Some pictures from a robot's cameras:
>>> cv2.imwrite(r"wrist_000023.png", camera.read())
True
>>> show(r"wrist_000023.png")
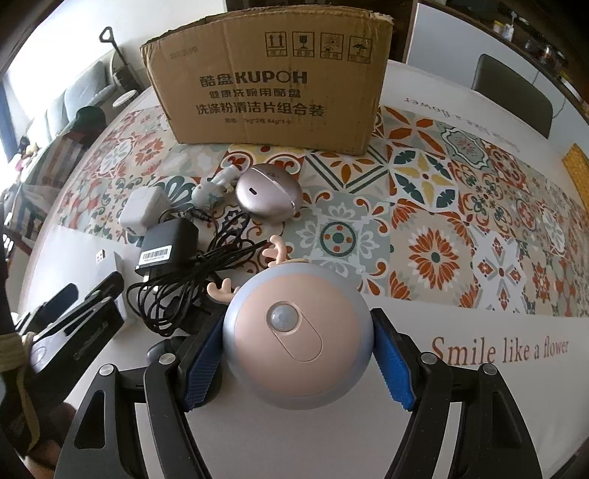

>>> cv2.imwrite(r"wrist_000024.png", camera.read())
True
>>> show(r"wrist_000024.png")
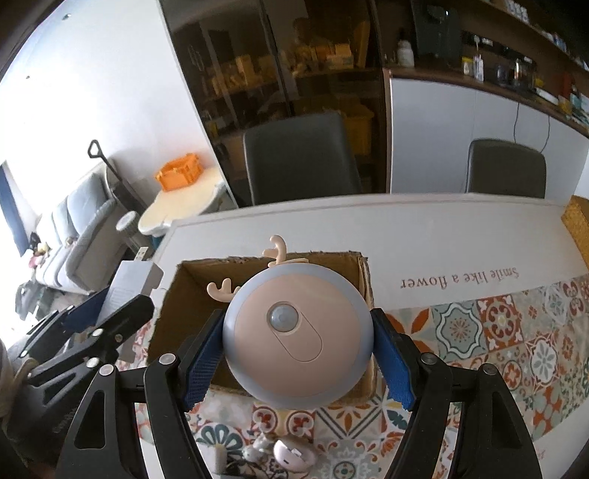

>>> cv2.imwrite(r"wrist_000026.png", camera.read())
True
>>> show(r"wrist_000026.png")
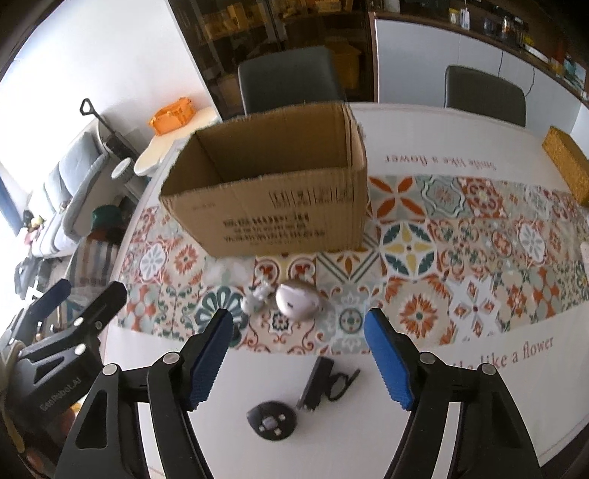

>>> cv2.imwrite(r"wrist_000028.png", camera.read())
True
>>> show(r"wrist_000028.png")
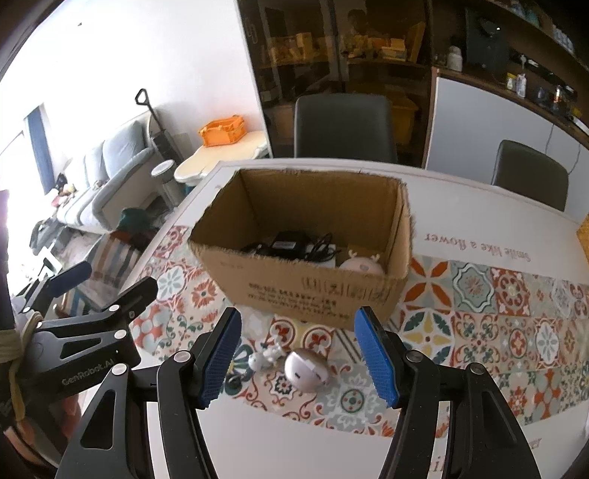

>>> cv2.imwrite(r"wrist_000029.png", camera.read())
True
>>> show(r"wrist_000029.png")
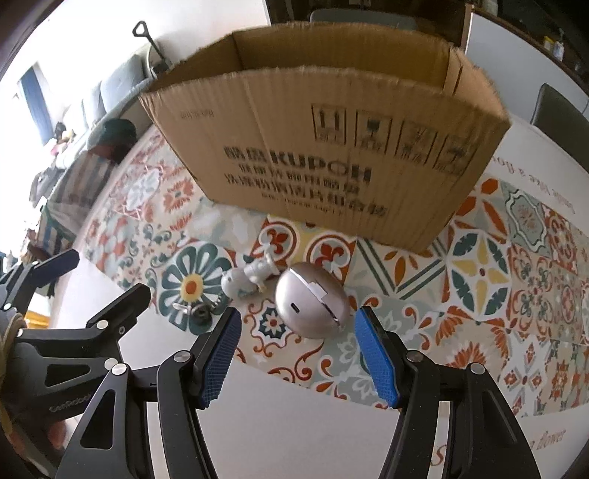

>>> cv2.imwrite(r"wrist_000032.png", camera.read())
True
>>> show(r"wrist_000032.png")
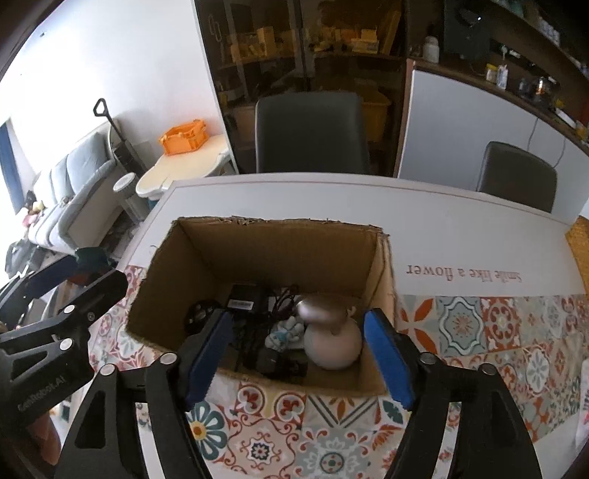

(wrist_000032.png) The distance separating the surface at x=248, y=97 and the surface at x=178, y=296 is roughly 107.0 cm.
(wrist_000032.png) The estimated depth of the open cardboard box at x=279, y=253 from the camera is 26.5 cm.
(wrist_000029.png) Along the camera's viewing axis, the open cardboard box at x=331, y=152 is 12.9 cm out.
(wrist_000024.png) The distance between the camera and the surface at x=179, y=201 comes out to 126.2 cm.
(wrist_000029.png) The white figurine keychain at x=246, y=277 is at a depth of 18.4 cm.
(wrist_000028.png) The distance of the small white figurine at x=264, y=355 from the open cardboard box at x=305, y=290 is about 11.5 cm.
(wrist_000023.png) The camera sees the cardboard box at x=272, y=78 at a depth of 16.4 cm.
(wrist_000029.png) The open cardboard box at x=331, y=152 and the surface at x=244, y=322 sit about 15.3 cm from each other.
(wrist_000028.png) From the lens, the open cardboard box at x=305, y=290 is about 23.3 cm away.
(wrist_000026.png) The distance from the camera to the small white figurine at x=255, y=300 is 28.9 cm.
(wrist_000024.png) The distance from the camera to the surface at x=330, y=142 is 75.4 cm.
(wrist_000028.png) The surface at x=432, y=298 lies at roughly 30.3 cm from the camera.
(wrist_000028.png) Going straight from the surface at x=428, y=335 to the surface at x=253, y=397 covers 25.8 cm.
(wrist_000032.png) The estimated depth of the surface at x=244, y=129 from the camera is 111.1 cm.
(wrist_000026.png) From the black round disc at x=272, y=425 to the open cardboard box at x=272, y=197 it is 25.4 cm.
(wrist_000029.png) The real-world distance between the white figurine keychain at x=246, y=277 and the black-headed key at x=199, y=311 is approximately 6.5 cm.
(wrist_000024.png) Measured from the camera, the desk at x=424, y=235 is 41.8 cm away.
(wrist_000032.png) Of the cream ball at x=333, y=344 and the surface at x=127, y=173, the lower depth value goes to the cream ball at x=333, y=344.
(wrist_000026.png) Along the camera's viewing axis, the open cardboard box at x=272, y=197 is 22.9 cm out.
